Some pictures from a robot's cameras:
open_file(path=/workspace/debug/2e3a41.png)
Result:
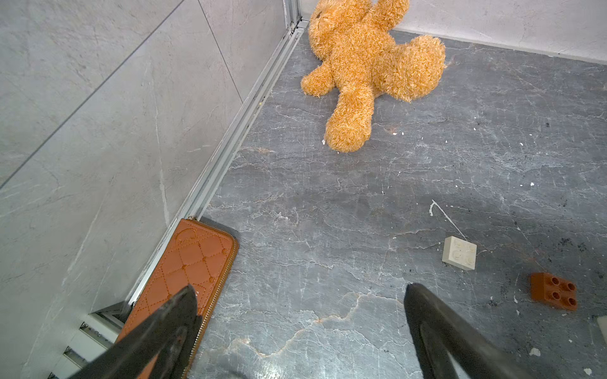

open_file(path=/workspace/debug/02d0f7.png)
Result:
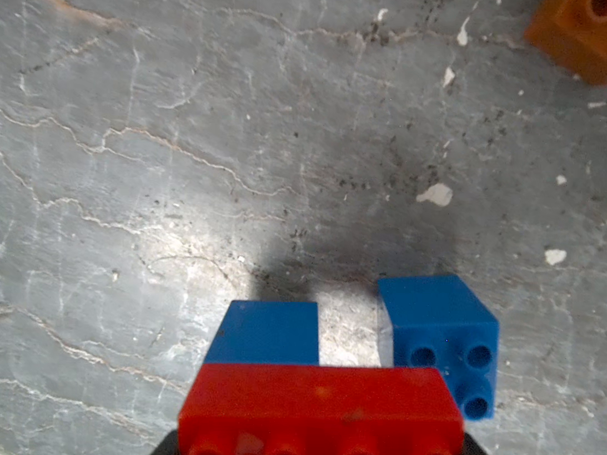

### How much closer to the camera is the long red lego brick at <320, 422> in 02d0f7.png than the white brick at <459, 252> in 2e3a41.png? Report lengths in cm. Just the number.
20.1

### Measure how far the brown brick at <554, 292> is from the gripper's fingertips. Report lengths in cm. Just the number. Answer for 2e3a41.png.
34.8

